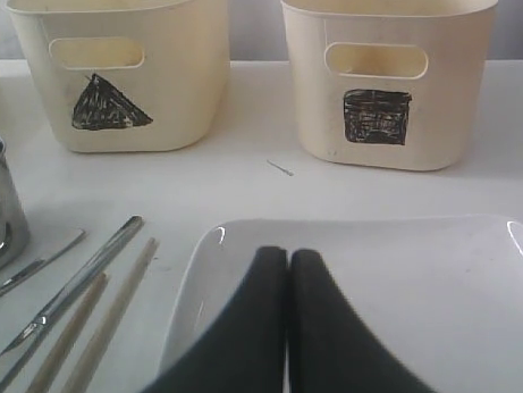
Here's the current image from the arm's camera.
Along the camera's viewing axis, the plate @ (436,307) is 36.9 cm out.
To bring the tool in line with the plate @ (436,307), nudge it right.
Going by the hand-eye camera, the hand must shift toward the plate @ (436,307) down.
